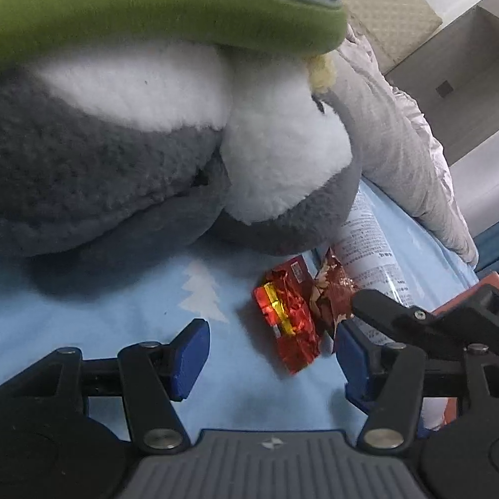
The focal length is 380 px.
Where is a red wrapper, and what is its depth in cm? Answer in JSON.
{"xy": [281, 302], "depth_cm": 20.1}
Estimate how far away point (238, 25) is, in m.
0.13
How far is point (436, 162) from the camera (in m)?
1.01
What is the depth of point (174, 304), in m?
0.18
